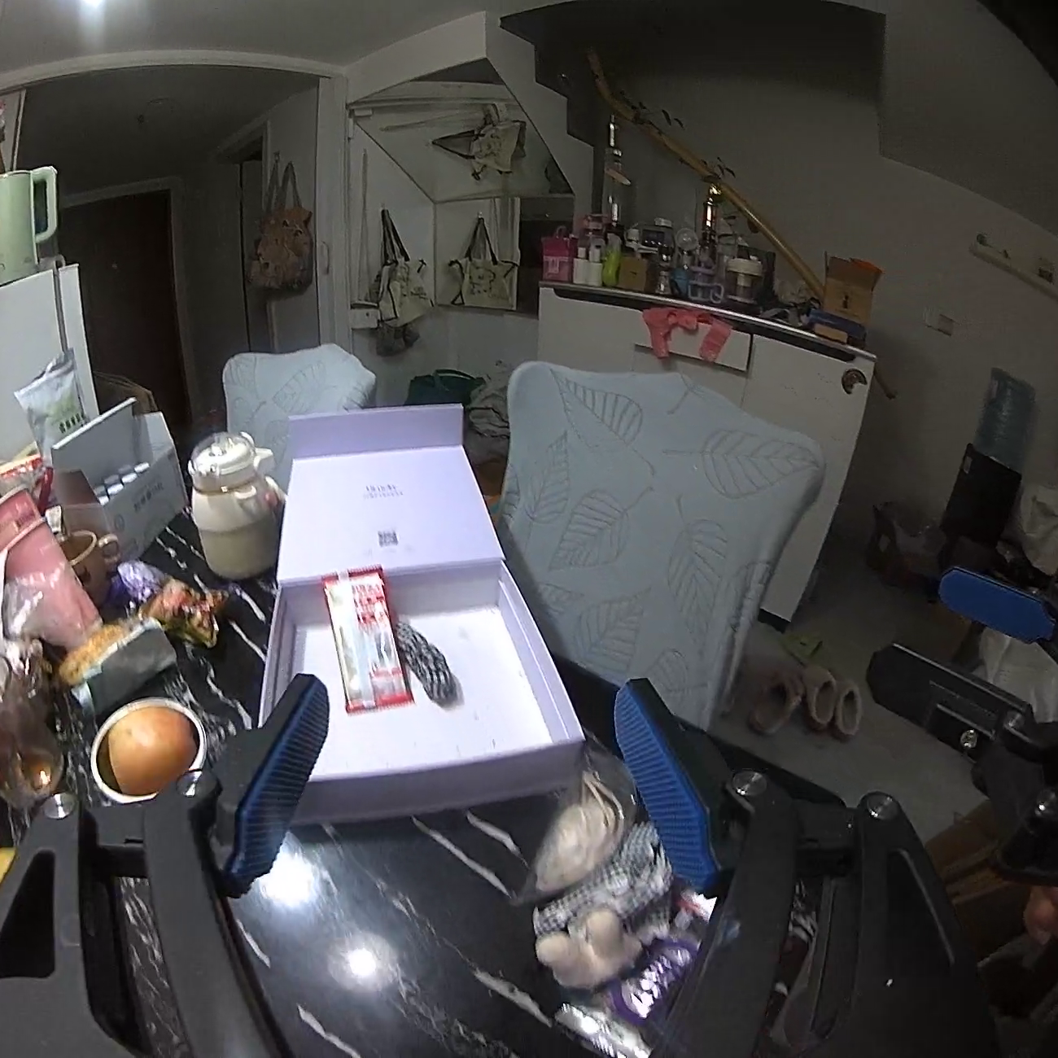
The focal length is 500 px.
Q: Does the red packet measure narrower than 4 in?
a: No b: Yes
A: b
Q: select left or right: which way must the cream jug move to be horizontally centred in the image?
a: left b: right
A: b
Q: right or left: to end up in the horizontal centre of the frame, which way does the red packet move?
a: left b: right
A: b
